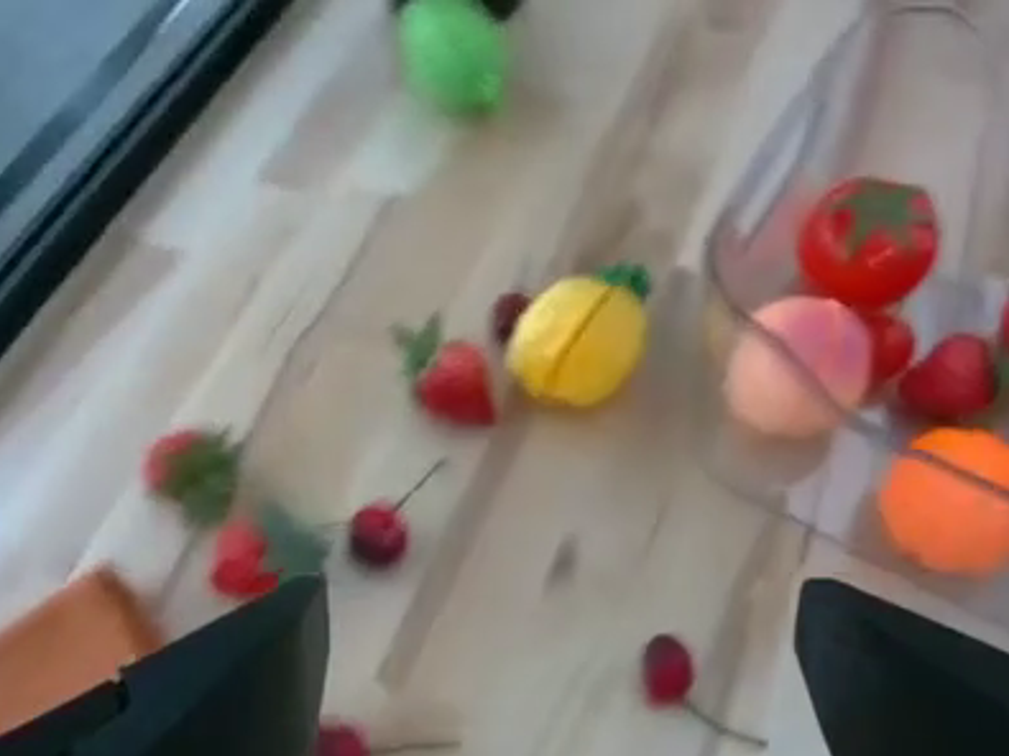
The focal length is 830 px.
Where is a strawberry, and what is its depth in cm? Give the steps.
Position in the image: (445, 366)
Edge pixels: (431, 317), (464, 425)
Apparent size = √((464 − 431)² + (425 − 317)²) = 113 px
Actual size ≈ 4.7 cm
Distance = focal length × actual size ÷ apparent size = 830 × 4.7 ÷ 113 = 34.5 cm
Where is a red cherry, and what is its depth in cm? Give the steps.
Position in the image: (667, 660)
Edge pixels: (667, 634), (667, 703)
Apparent size = 703 − 634 = 69 px
Actual size ≈ 2.3 cm
Distance = focal length × actual size ÷ apparent size = 830 × 2.3 ÷ 69 = 27.7 cm
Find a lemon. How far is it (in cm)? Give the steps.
Position in the image: (576, 346)
Edge pixels: (512, 337), (644, 337)
Apparent size = 644 − 512 = 132 px
Actual size ≈ 5.3 cm
Distance = focal length × actual size ÷ apparent size = 830 × 5.3 ÷ 132 = 33.3 cm
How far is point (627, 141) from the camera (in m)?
0.42
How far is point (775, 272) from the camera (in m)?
0.38
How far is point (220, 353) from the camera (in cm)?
37.5
